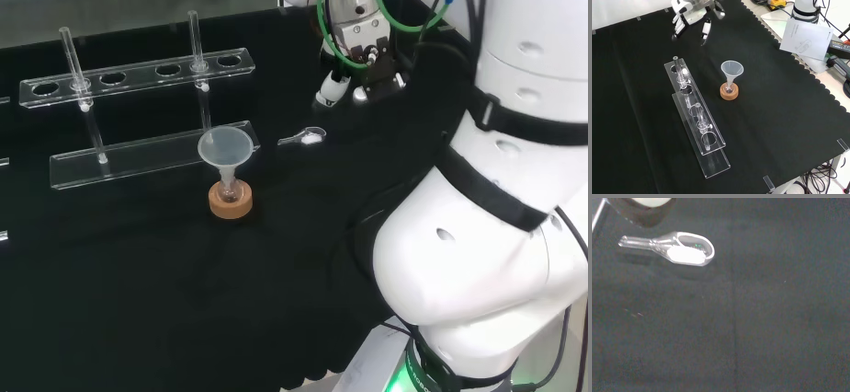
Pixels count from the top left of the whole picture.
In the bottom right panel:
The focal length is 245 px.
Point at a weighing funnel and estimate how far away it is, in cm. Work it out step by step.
Pixel: (678, 252)
Edges: (619, 240), (715, 252)
Span in pixels = sqrt((715 - 619)^2 + (252 - 240)^2) = 97 px
Physical span: about 11.0 cm
Distance = focal length * physical span / span in pixels = 245 * 11.0 / 97 = 27.8 cm
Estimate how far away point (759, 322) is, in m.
0.267
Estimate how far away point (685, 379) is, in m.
0.223
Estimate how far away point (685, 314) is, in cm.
25.4
